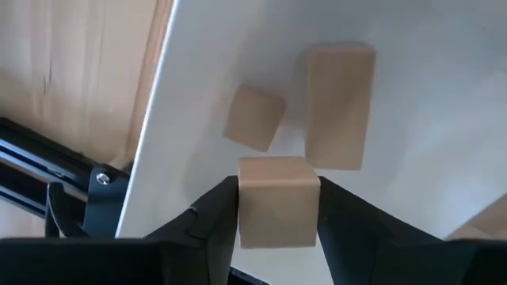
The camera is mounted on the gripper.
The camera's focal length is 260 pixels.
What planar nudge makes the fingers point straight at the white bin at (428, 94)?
Shift it 87 mm to the right and 33 mm up.
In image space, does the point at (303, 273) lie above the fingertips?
No.
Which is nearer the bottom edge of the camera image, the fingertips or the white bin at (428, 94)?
The fingertips are closer to the bottom edge than the white bin at (428, 94).
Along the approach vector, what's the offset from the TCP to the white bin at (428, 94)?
47 mm ahead.
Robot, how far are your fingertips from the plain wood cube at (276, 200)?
Looks like 17 mm.
